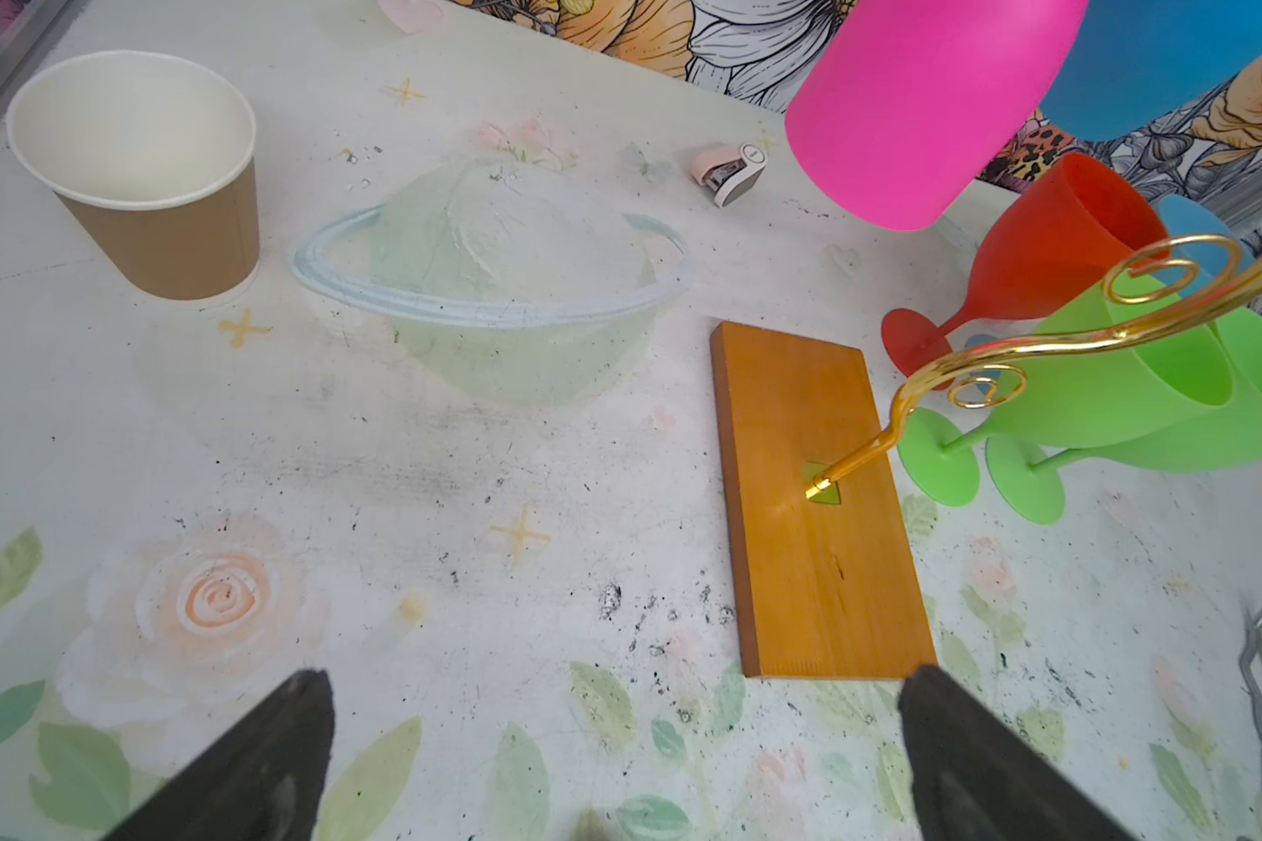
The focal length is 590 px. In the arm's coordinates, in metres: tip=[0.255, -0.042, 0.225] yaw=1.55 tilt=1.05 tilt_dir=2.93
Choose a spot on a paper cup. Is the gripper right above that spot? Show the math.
Paper cup: pixel (133, 128)
Going straight down, the gripper lands at: (468, 743)
Offset right in the picture ≈ -0.197 m
Offset up in the picture ≈ 0.241 m
Picture right, in the arm's axes = (cos(yaw), sin(yaw)) = (cos(1.55), sin(1.55)) = (0.021, 1.000)
Picture up, in the arm's axes = (-sin(yaw), cos(yaw)) = (-1.000, 0.021)
Move = offset right · picture right + offset up · picture up = -0.197 · (0.021, 1.000) + 0.241 · (-1.000, 0.021) = (-0.245, -0.192) m
Goal = tip + move = (0.255, -0.042) + (-0.245, -0.192) = (0.010, -0.234) m
Distance to move = √((-0.245)² + (-0.192)²) = 0.311 m
Lined up (within 0.02 m)? 0.311 ≥ 0.02, so no
